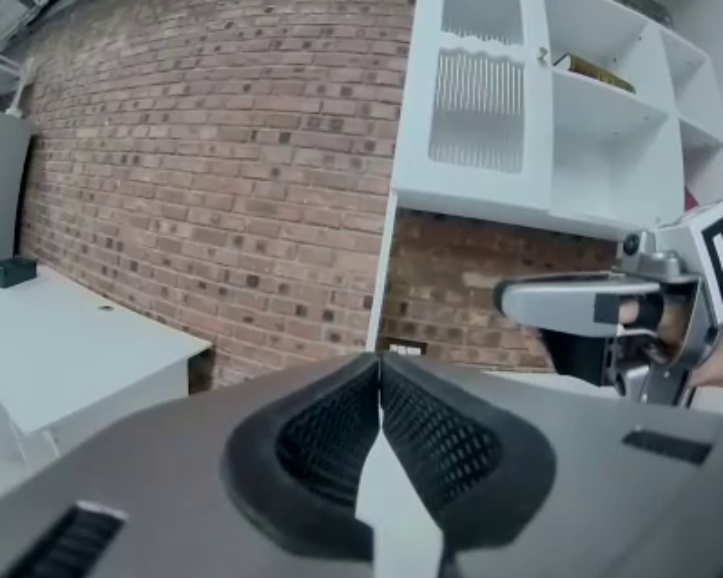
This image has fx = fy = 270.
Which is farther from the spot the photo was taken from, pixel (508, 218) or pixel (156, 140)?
Comparing pixel (508, 218) with pixel (156, 140), the object at greater depth is pixel (156, 140).
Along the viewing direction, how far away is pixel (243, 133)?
In camera coordinates, pixel (243, 133) has a depth of 77.0 centimetres.
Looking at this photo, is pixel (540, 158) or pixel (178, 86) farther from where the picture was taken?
Of pixel (540, 158) and pixel (178, 86), the one with the larger depth is pixel (178, 86).
